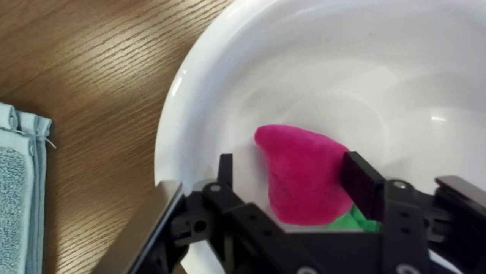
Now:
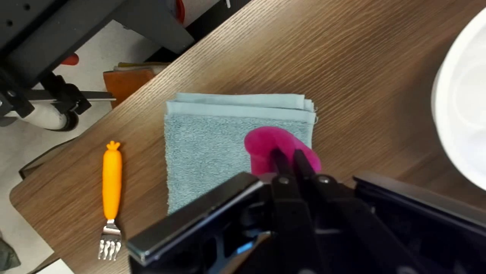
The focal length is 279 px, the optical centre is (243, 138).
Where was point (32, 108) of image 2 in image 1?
out of view
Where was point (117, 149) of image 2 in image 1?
out of view
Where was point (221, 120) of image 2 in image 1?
out of view
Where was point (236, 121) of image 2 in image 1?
out of view
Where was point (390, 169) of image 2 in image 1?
hidden
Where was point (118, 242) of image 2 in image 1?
out of view
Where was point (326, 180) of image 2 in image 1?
on the gripper
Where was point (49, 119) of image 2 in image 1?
out of view
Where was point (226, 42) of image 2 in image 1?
out of view
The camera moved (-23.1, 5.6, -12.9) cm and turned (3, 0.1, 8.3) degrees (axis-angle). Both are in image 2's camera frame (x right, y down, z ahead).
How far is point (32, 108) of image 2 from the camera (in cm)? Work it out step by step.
Match in image 1: out of view, so can't triangulate
Depth by eye ≈ 30.6 cm
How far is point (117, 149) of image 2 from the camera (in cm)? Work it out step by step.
Match in image 1: out of view, so can't triangulate
Depth by eye ≈ 35.1 cm
